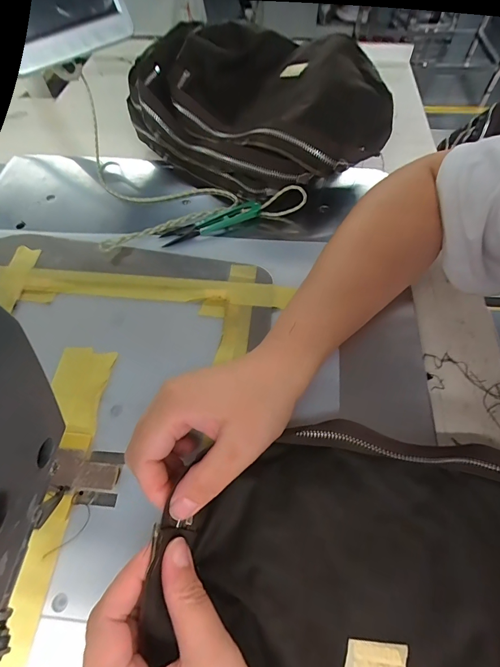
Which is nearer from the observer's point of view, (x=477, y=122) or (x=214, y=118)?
(x=214, y=118)

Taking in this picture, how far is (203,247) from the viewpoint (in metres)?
0.343

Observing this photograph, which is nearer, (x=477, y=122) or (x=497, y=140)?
(x=497, y=140)

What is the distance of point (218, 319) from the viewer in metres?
0.299

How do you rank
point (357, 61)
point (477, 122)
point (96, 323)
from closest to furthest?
point (96, 323) < point (357, 61) < point (477, 122)

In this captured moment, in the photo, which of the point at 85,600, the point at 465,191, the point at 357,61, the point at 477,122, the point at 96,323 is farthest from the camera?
the point at 477,122

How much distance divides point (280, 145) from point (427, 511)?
0.327 metres

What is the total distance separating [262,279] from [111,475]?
0.199 meters

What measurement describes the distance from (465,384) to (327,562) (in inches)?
6.91

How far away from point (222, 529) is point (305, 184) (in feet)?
1.036

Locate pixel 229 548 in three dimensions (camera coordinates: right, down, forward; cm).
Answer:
(-1.1, 11.9, 19.1)

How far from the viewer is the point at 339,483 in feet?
0.730

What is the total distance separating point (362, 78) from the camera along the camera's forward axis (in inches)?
14.14

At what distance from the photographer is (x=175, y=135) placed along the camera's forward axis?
1.321 ft

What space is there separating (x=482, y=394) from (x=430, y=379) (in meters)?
0.040

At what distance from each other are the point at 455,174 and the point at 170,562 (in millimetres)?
316

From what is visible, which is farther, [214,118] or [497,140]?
[214,118]

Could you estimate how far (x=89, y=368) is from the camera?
0.910ft

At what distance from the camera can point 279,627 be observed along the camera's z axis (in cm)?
17.4

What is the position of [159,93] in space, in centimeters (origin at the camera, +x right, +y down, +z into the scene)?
(-10.1, -26.9, 38.8)

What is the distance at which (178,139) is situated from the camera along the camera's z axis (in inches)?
15.88

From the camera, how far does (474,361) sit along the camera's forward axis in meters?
0.286

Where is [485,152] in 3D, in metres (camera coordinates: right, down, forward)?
(0.171, -0.132, 0.251)
